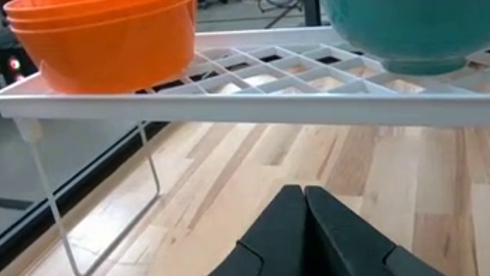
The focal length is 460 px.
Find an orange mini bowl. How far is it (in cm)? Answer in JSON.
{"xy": [117, 55], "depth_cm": 25.6}
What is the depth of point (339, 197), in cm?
40.3
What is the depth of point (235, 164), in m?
0.483
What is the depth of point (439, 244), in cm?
33.2
